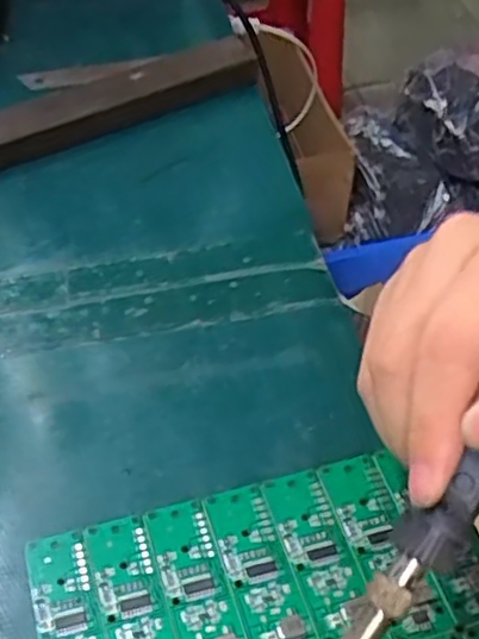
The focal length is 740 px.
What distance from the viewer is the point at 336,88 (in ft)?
5.328

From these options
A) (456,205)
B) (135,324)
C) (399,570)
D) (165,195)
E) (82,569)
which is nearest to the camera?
(399,570)

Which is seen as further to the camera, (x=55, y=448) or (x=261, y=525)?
(x=55, y=448)

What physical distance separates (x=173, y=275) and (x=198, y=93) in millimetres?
139

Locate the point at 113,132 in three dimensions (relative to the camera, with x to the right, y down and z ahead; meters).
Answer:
(-0.070, -0.102, 0.423)

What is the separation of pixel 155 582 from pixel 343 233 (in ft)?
3.053

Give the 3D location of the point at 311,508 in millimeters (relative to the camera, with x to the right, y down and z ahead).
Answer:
(25, 67, 257)

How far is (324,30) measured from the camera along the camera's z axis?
1.492 m

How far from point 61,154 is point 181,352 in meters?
0.155

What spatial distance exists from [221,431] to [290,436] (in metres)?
0.027

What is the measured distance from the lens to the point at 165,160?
41.1cm

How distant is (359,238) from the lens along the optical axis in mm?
1096

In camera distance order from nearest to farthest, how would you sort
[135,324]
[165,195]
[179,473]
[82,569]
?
1. [82,569]
2. [179,473]
3. [135,324]
4. [165,195]

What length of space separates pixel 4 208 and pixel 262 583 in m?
0.240

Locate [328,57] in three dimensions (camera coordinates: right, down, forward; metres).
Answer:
(0.165, -0.494, 1.520)

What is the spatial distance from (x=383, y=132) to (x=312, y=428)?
0.915 meters

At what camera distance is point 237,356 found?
1.041 ft

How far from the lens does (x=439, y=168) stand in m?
1.096

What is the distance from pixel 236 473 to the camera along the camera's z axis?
278mm

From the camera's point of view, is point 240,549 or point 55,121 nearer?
point 240,549

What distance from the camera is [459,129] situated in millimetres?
1062

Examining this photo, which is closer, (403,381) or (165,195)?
(403,381)

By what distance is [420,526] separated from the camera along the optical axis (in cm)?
19.5
